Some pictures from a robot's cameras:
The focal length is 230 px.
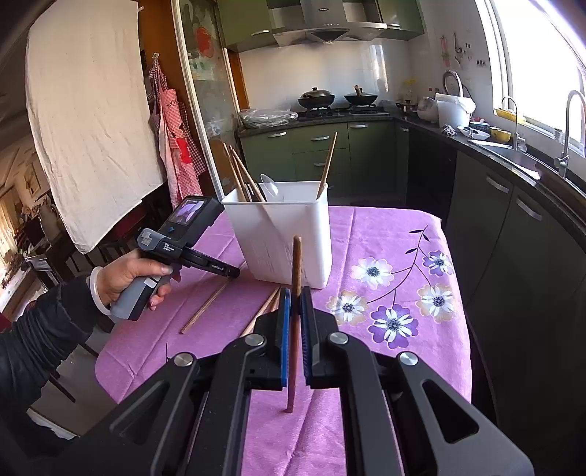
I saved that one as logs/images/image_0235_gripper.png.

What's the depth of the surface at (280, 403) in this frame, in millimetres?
219
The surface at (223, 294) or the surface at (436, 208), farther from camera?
surface at (436, 208)
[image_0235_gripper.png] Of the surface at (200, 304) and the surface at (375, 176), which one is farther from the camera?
surface at (375, 176)
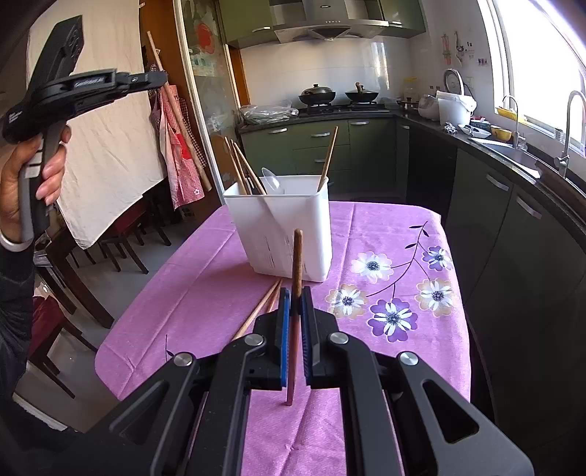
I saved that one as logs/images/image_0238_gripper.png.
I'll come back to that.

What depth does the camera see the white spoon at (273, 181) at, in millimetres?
315
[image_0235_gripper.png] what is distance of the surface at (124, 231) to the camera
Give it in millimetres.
1470
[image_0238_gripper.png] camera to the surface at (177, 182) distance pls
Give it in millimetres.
1227
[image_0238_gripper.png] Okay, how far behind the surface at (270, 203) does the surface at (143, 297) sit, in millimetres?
107
